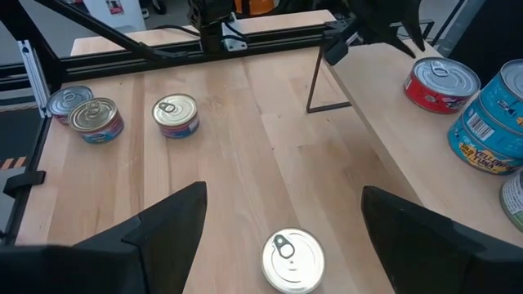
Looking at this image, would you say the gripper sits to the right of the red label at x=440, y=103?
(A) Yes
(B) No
B
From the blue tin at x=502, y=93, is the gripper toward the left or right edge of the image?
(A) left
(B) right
A
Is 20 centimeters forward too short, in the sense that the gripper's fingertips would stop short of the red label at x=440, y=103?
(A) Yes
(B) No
A
